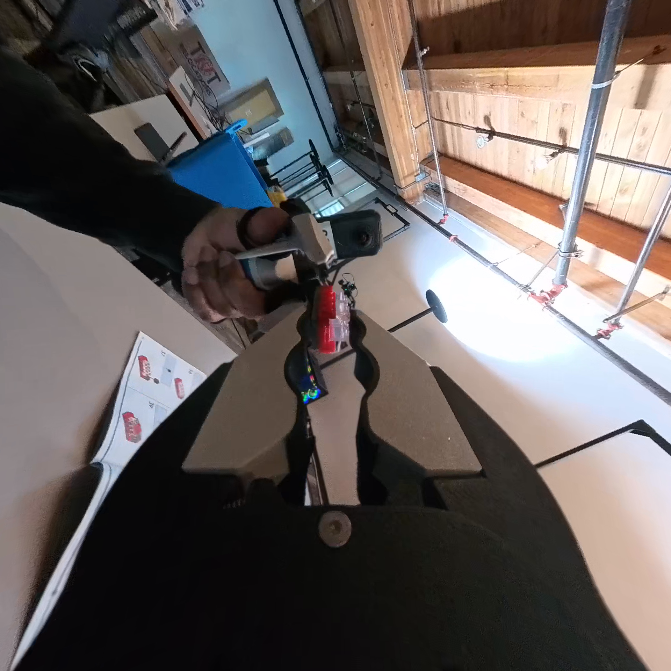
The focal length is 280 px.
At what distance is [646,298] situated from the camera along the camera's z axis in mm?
2281

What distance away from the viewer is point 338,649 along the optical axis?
0.038 metres

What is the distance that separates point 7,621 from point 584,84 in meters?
3.123

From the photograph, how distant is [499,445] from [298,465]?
0.051 m

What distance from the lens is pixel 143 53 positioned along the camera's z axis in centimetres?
416.6

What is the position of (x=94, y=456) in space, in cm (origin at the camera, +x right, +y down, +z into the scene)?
(-22.6, 11.4, 26.5)

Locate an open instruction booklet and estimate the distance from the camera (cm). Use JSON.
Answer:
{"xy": [152, 384], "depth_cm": 37.8}

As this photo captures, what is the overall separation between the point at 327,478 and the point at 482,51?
14.524ft

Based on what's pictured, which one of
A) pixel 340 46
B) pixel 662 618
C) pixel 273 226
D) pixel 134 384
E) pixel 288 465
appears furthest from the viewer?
pixel 340 46

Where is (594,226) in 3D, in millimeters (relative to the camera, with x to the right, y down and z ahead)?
(2271, -950, 2464)

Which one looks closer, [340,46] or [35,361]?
[35,361]

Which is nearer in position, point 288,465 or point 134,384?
point 288,465

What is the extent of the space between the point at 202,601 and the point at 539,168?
13.034 ft

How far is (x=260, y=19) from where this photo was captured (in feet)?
15.290

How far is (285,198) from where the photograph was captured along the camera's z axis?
1.208 metres

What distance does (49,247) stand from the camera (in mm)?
337

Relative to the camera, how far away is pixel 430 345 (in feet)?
10.354

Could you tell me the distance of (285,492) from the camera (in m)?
0.425
